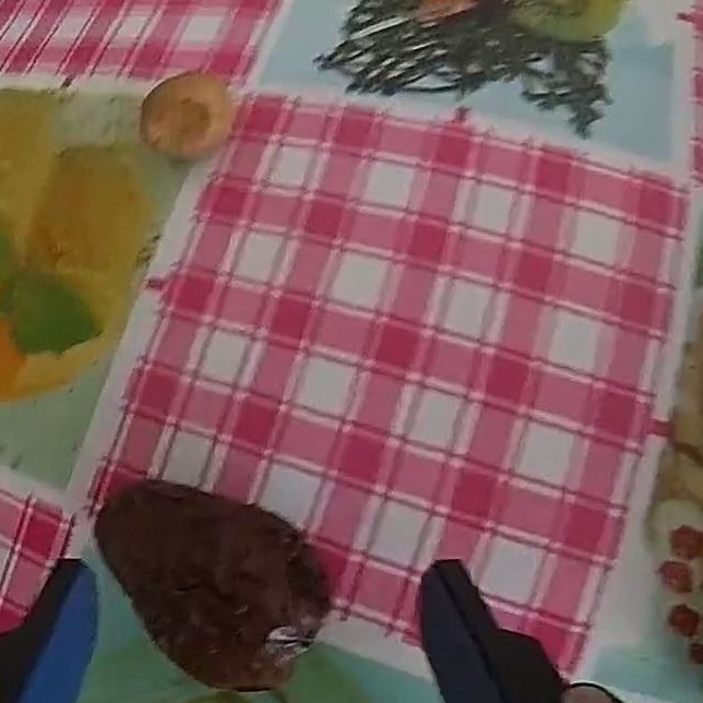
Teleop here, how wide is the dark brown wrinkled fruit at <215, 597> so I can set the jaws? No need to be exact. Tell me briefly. roughly 34 mm
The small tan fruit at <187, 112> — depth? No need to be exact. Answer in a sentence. The camera is 154 mm from the small tan fruit at <187, 112>.
